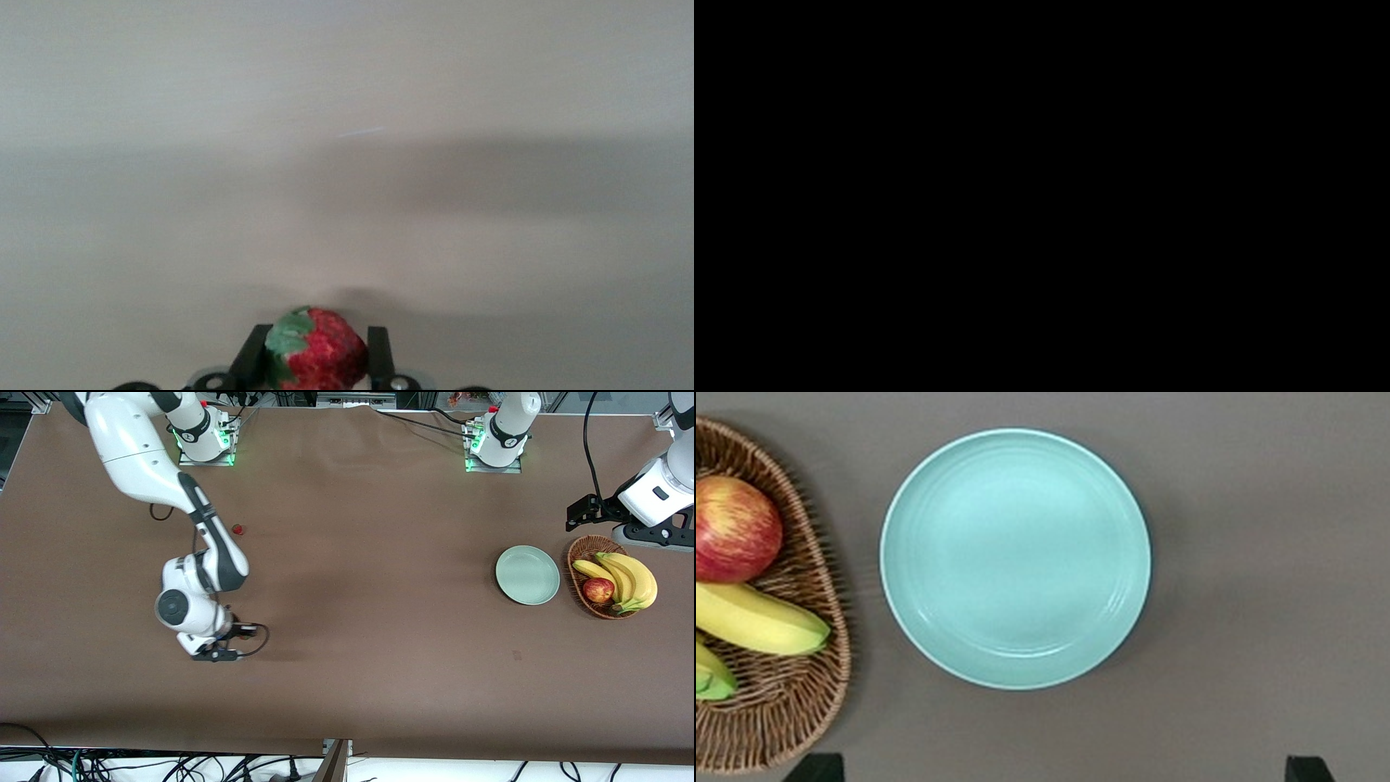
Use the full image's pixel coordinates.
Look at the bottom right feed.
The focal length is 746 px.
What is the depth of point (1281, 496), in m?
0.560
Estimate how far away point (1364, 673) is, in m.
0.586
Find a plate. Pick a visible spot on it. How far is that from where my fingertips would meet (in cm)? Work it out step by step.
Where the fingertips would meet: at (1067, 772), depth: about 16.4 cm
Plate: at (1015, 555), depth: about 56.3 cm
Forward = object depth - fingertip depth = 56.3 - 16.4 = 39.9 cm
Right of the fingertips: about -6.4 cm
Down from the fingertips: about -1.3 cm
Total distance = sqrt(forward^2 + right^2 + down^2) = sqrt(39.9^2 + (-6.4)^2 + (-1.3)^2) = 40.4 cm
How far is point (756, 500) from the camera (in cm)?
51.5
